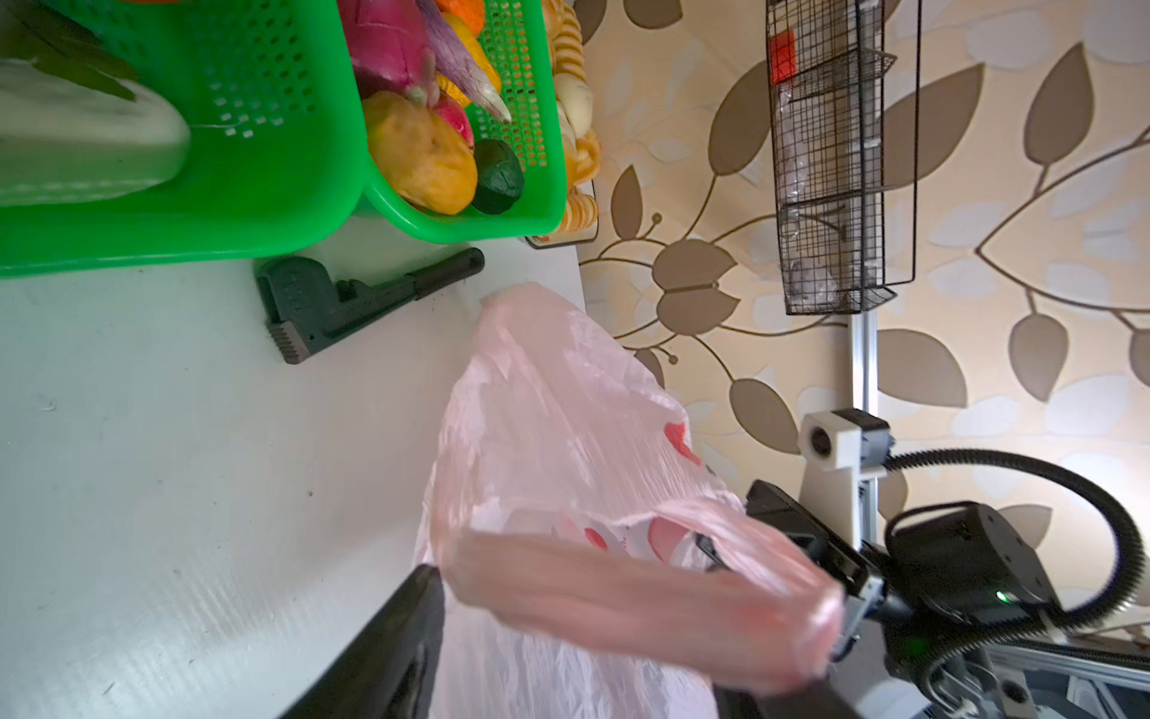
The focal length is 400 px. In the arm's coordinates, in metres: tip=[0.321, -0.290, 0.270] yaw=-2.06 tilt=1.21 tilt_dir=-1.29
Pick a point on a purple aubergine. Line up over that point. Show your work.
Purple aubergine: pixel (457, 66)
Where the gripper would land: (133, 526)
Gap right in the image ≈ 0.094 m
Gap up in the image ≈ 0.314 m
Image right, in the arm's axes = (cos(yaw), sin(yaw)) = (cos(-2.06), sin(-2.06)) = (-0.470, -0.883)
Image up, in the arm's axes = (-sin(yaw), cos(yaw)) = (0.883, -0.470)
Move = gap right × image right + gap up × image up = 0.094 × (-0.470, -0.883) + 0.314 × (0.883, -0.470) = (0.233, -0.231) m
New position = tip + move = (0.321, -0.290) + (0.233, -0.231) = (0.554, -0.521) m
Distance to move = √(0.233² + (-0.231)²) = 0.328 m
Already lined up (within 0.02 m)? 0.328 ≥ 0.02, so no
